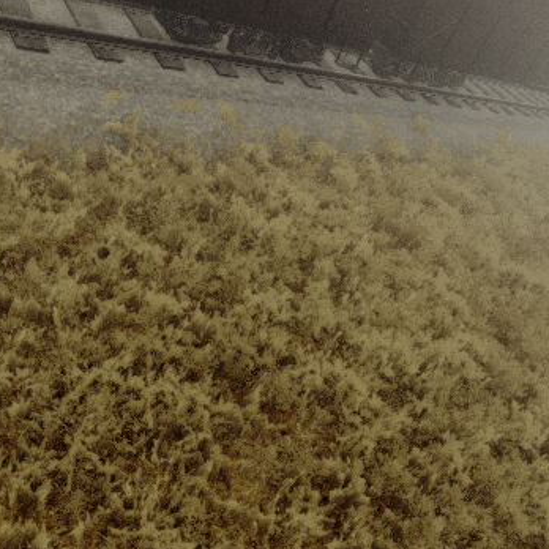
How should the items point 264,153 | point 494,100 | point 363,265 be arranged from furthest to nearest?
point 494,100 → point 264,153 → point 363,265

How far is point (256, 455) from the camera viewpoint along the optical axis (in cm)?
497

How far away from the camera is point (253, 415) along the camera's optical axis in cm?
513

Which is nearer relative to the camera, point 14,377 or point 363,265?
point 14,377

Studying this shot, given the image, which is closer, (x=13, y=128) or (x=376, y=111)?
(x=13, y=128)

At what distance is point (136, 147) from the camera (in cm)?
722

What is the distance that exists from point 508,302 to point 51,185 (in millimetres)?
7060

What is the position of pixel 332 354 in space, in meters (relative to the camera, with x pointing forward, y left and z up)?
(6.42, -0.75, -0.97)

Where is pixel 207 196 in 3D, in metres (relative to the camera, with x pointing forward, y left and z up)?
(7.20, 0.90, 1.13)

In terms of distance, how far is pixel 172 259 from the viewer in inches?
259

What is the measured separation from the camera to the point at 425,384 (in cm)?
617

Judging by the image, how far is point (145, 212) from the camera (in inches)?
273

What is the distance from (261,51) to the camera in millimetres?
9206

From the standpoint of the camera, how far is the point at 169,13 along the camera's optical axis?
326 inches

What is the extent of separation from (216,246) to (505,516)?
4.34 metres

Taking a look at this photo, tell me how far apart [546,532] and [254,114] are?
7378 millimetres

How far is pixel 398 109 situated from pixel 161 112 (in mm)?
6122

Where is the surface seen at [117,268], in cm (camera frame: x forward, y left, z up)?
(583, 167, 10)

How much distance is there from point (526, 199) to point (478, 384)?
7.26 m

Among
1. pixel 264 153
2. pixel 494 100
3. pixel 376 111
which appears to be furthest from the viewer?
pixel 494 100

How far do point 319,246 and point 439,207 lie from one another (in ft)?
10.5

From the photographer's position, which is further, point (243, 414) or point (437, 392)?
point (437, 392)

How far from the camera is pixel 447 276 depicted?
7710 millimetres
